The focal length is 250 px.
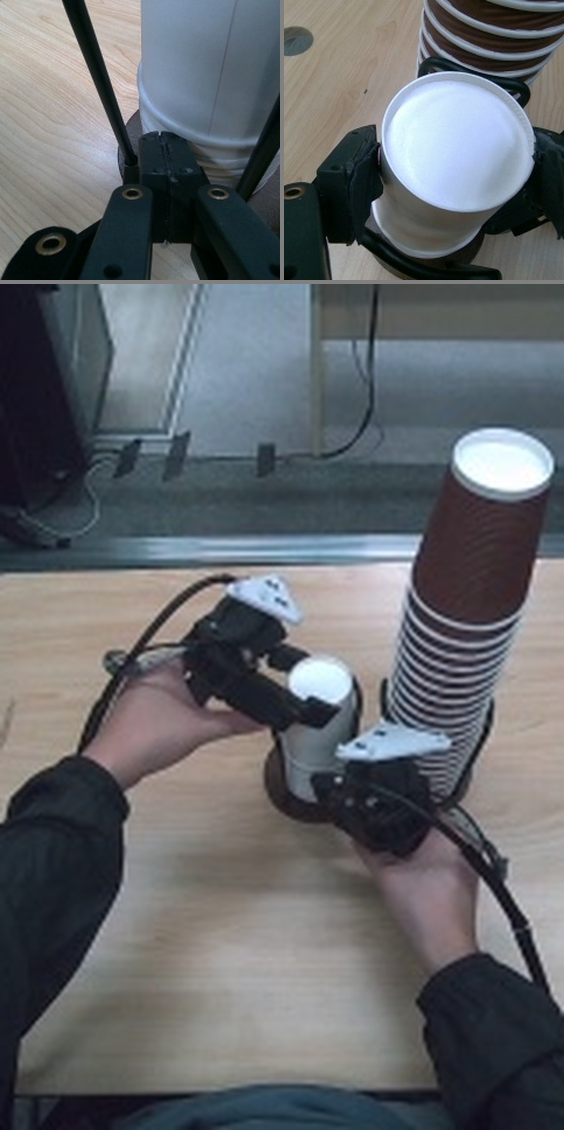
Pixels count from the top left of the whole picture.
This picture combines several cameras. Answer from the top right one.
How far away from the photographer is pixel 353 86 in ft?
0.94

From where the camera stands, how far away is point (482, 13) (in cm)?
11.7

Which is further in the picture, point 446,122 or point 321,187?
point 446,122

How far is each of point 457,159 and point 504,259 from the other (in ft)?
0.56

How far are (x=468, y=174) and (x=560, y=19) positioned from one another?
9.1 cm

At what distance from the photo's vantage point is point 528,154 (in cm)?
9.2

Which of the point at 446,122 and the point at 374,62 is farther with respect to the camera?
the point at 374,62

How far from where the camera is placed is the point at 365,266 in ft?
0.69

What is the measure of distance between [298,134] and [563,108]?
29.4 centimetres

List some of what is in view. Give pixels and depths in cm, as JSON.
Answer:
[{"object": "top white cup", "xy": [458, 145], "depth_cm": 9.2}]

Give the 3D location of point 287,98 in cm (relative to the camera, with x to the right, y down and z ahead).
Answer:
(-14.8, -4.5, 27.6)

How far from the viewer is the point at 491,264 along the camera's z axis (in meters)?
0.22

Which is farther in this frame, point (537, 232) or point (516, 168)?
point (537, 232)

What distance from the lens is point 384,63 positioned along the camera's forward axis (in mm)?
305

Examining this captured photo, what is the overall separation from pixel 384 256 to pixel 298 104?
0.778ft

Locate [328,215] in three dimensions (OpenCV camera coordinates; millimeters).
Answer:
(-27, 22, 73)

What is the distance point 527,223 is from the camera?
159 mm

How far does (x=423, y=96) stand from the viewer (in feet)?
0.33
